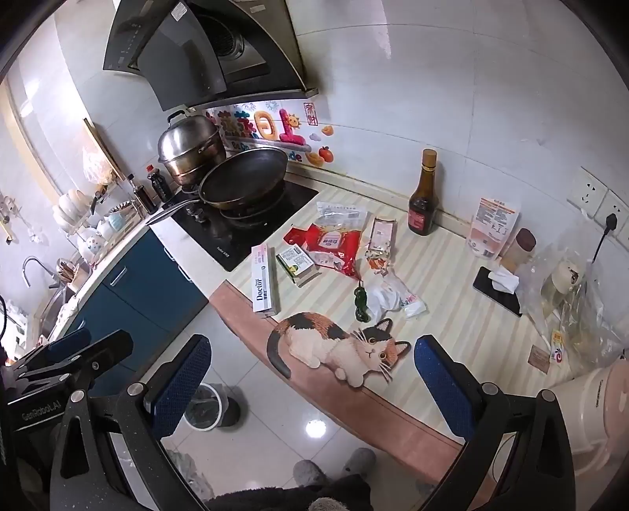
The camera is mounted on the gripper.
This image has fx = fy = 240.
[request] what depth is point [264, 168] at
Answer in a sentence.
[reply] From the lens, point [264, 168] is about 31.0 in away.
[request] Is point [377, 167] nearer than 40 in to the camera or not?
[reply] Yes.
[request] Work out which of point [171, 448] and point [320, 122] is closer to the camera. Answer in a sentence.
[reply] In the comparison between point [171, 448] and point [320, 122], the closer to the camera is point [320, 122].
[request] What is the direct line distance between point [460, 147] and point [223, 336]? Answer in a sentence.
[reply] Measured in 3D, the distance from point [460, 147] to point [223, 336] is 57.8 in.
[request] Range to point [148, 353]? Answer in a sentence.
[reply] The photo places point [148, 353] at a depth of 49.1 in.
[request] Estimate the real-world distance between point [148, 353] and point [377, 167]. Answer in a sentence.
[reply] The vector from point [148, 353] to point [377, 167] has a length of 64.8 in.
